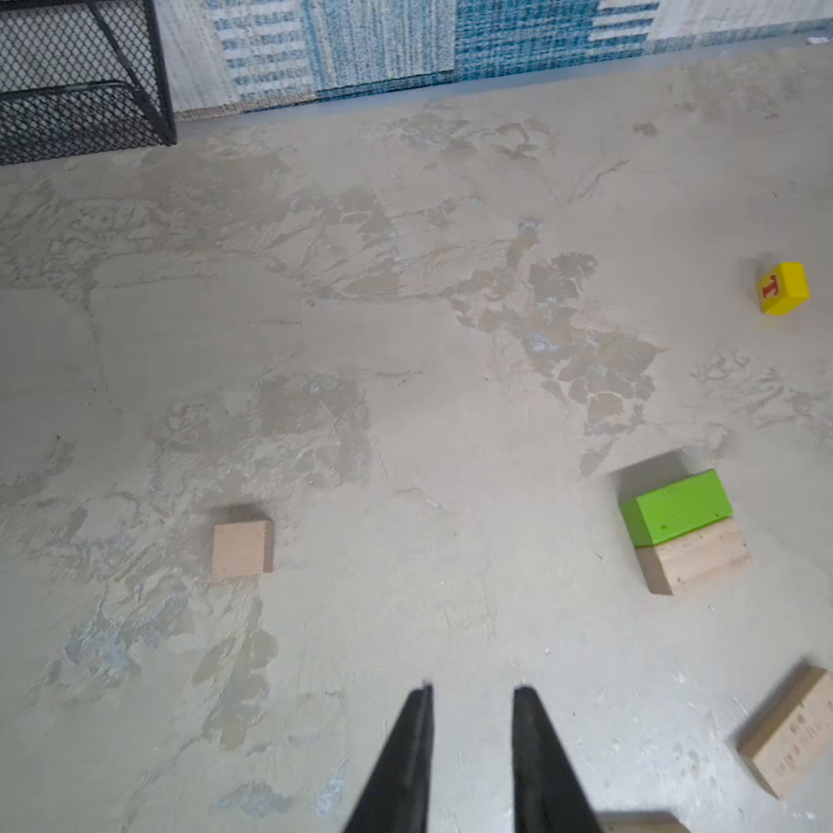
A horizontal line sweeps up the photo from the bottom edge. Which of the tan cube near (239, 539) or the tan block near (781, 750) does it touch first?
The tan block.

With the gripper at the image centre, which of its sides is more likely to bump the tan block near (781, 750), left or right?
Right.

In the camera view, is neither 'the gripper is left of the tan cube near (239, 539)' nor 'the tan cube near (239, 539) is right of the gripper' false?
No.

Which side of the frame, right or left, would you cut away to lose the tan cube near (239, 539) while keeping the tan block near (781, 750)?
Left.

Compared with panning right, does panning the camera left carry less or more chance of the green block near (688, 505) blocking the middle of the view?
Less.

